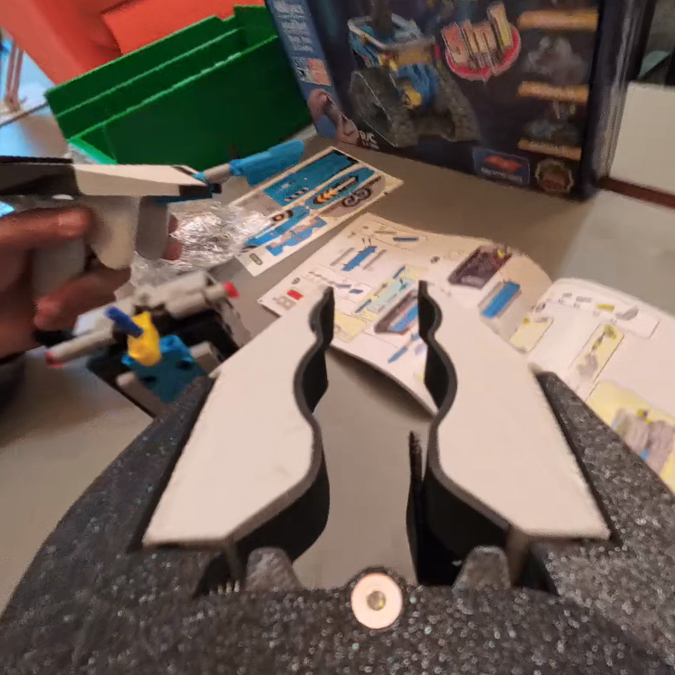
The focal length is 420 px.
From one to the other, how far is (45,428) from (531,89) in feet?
1.356

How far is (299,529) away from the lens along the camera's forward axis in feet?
0.241

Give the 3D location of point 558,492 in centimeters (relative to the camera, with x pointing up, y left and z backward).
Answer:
(-2.5, -3.6, -6.5)

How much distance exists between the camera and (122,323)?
168 millimetres

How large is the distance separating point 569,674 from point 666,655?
14mm

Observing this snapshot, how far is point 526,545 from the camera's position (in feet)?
0.196

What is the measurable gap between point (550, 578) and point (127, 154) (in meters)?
0.479

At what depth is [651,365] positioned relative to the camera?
206mm

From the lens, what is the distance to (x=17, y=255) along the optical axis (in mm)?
276

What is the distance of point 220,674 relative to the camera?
0.156 feet

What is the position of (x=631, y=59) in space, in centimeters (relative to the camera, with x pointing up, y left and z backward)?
(18.3, -19.5, -25.5)

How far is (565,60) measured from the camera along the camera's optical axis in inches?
9.64

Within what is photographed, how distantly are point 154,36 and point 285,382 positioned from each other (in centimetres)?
66.6

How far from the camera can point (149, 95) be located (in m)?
0.588

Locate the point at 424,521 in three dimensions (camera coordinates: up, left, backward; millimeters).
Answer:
(-90, -44, -204)

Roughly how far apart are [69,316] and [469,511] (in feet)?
0.994

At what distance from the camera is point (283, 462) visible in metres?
0.075
